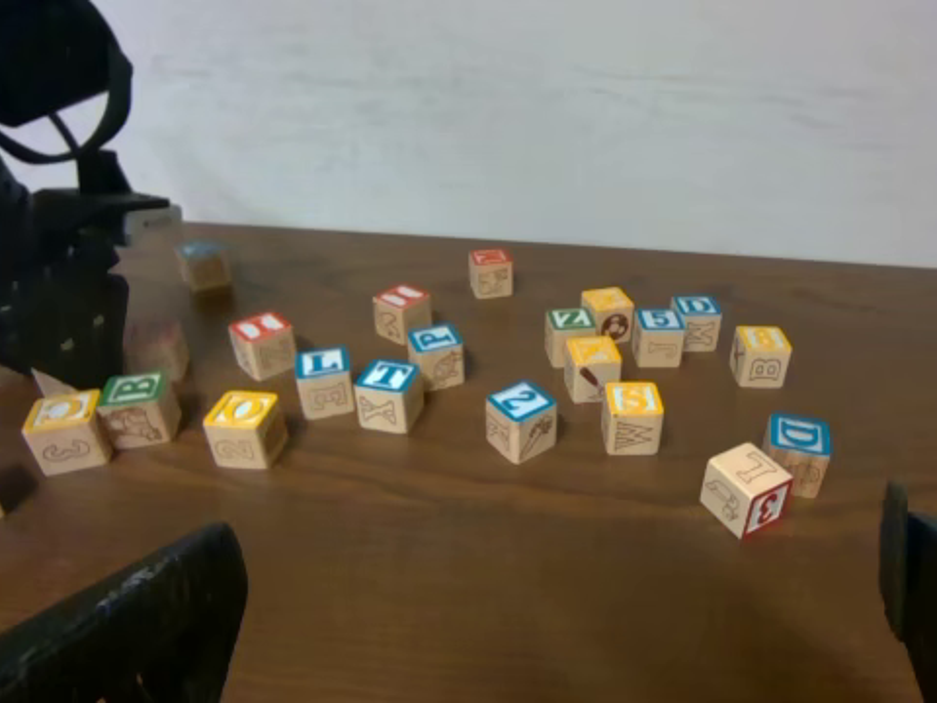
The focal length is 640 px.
Seen from the camera, to align the gripper with the yellow-faced cube at <762, 350>, should I move the yellow-faced cube at <762, 350> right or left?
=> left
Which border of the image, left or right, is farther from the yellow-faced cube at <762, 350>?
=> left
Which direction in the picture, right or left, would the wooden cube at <744, 496> travel if it were pushed directly away from the gripper?
=> right
